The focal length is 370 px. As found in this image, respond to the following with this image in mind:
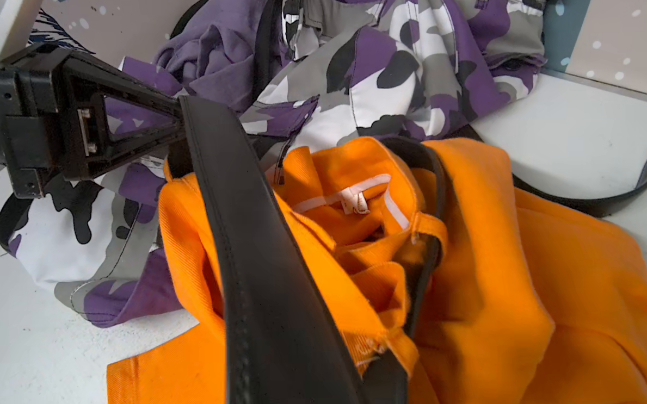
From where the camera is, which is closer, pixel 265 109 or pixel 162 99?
pixel 162 99

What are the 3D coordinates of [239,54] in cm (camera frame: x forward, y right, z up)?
(49.3, -11.0, 17.8)

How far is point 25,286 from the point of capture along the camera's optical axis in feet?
1.348

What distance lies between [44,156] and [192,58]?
14.27 inches

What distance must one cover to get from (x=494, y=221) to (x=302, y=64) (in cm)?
28.0

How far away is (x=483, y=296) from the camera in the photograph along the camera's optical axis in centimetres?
18.3

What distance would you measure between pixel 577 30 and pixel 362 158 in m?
0.388

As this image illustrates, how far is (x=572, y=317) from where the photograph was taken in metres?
0.206

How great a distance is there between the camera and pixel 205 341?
0.326 metres

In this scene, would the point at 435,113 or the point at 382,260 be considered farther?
the point at 435,113

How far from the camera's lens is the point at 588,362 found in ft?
0.631

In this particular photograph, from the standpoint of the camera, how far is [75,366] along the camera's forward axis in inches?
13.30

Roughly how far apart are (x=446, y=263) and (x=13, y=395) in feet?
1.349

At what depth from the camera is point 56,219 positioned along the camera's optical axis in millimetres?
391

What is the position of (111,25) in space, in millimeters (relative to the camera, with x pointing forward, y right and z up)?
(675, -378, 290)

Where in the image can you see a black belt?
(253, 249)

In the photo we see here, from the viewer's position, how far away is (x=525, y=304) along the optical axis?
0.560 feet

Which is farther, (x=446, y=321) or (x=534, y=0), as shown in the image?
(x=534, y=0)
